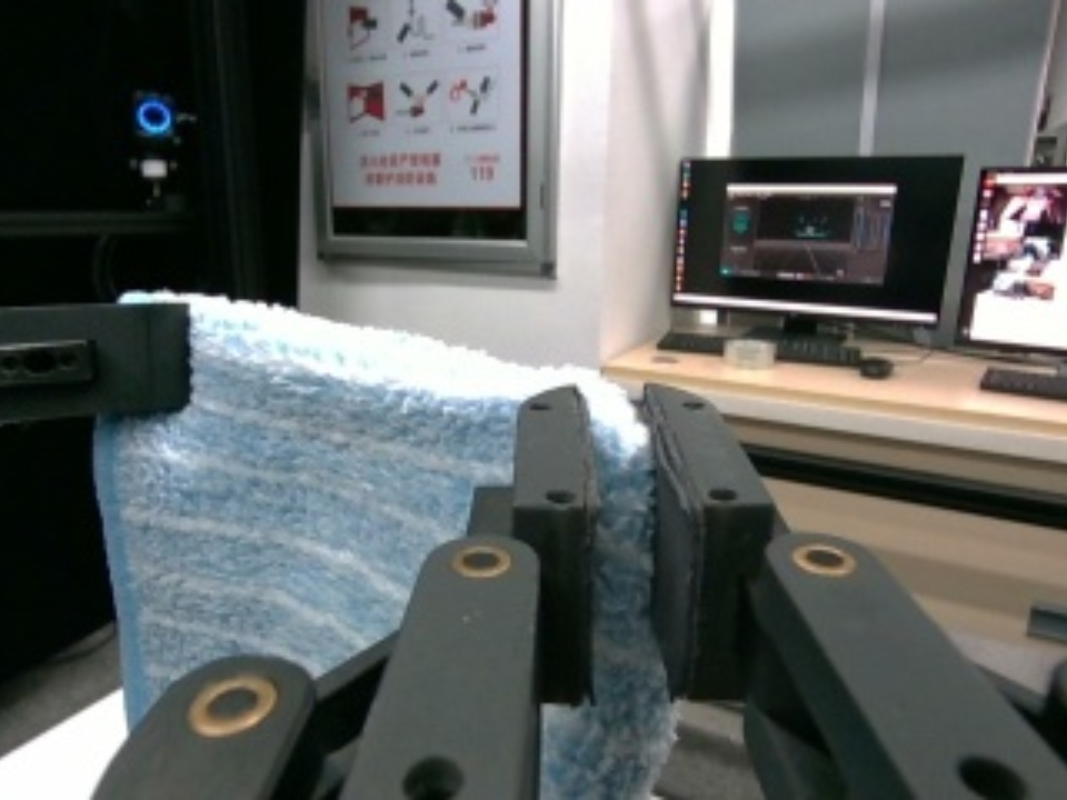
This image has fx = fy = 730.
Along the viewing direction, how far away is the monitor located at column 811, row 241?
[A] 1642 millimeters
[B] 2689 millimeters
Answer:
[A] 1642 millimeters
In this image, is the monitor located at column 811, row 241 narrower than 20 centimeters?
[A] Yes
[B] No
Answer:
[B] No
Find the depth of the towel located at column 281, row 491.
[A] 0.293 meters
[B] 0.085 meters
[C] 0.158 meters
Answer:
[C] 0.158 meters
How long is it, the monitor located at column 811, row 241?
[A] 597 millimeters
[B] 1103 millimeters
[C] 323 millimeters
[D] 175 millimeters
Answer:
[A] 597 millimeters
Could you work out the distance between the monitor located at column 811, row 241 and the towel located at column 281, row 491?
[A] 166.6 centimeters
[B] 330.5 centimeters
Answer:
[A] 166.6 centimeters
